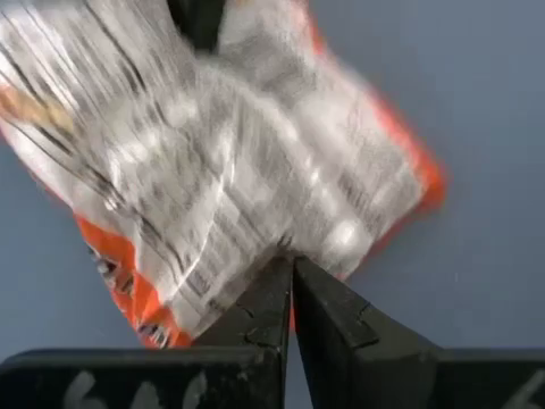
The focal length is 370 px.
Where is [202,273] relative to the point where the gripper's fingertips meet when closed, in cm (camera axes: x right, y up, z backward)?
(-2.6, 0.0, 0.5)

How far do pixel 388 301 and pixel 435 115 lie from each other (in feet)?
0.263

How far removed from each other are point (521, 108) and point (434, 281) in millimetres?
88

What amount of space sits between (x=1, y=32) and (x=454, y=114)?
0.162 m

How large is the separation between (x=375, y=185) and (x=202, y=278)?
0.201 feet

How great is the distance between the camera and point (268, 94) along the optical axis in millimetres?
114

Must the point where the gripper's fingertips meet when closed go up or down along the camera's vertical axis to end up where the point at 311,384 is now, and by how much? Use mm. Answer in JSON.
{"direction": "down", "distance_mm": 21}

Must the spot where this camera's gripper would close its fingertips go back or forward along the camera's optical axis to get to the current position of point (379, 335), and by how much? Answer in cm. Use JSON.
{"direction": "back", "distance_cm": 4.8}

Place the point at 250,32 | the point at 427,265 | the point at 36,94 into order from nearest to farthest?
the point at 36,94
the point at 250,32
the point at 427,265

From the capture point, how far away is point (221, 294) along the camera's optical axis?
0.106 meters

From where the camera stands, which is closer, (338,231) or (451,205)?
(338,231)

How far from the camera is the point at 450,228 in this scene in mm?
146

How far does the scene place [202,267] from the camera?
105 millimetres

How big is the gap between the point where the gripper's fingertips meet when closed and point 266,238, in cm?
1.3

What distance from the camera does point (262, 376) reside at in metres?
0.035

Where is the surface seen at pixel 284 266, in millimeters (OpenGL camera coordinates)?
(3, -16, -97)

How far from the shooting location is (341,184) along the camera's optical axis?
11.5 cm

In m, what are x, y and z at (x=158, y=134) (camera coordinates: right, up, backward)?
(-0.033, 0.020, -0.104)

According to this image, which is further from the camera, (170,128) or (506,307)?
(506,307)

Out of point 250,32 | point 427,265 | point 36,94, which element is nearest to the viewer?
point 36,94

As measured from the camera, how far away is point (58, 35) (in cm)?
9.6

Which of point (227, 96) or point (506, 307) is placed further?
point (506, 307)

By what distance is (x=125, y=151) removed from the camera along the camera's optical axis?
100 mm

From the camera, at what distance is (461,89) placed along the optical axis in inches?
6.37

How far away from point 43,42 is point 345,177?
0.093 meters

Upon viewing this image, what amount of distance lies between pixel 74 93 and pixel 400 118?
0.121 m

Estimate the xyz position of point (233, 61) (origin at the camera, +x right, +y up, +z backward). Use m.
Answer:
(-0.012, 0.044, -0.114)
